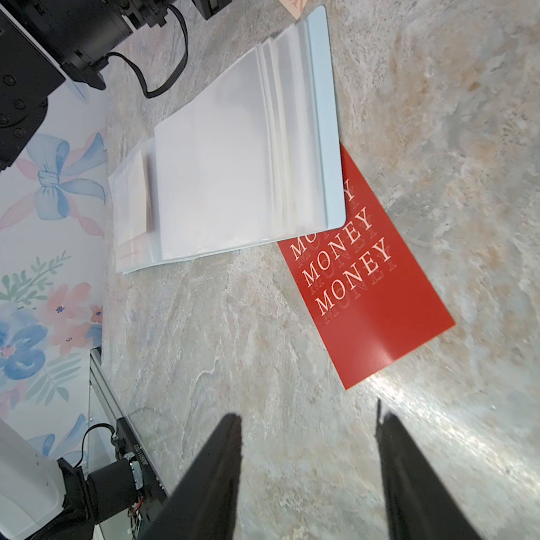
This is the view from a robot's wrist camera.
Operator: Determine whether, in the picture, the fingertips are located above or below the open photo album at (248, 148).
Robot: Below
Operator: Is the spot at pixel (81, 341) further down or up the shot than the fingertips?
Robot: Up
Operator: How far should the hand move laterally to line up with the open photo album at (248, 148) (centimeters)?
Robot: Left by 6.3 centimeters
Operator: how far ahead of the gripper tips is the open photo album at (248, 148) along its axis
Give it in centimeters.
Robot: Approx. 23.4 centimeters
